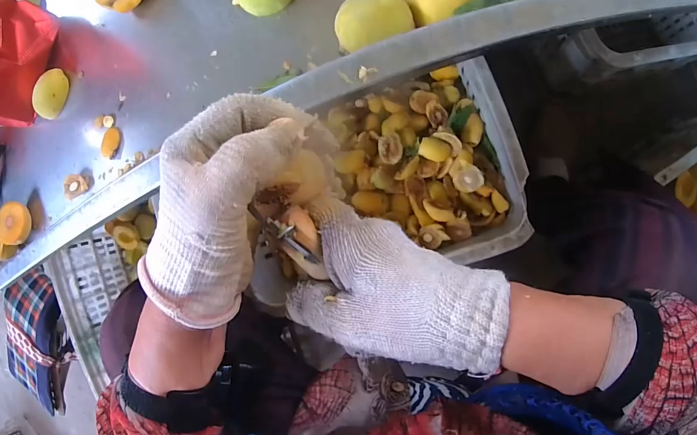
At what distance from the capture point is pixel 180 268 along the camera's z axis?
0.158 metres

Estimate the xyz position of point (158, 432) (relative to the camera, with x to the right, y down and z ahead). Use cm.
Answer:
(-11.6, 13.2, 18.1)

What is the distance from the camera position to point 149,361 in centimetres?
17.8

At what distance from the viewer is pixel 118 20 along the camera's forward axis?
33.6 centimetres

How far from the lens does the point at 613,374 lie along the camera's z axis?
0.146 metres

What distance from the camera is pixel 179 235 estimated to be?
154 millimetres

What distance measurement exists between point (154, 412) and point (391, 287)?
0.530 feet

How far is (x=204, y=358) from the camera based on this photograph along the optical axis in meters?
0.203

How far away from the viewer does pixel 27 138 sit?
0.387 m

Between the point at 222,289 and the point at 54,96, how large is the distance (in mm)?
395

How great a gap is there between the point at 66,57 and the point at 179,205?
421mm

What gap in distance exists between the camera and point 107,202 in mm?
286

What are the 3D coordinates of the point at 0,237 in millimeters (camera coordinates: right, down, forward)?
(-484, 15, 355)

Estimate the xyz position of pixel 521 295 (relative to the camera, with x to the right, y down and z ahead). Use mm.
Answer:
(88, 38, 173)

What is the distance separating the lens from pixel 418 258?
18.7cm
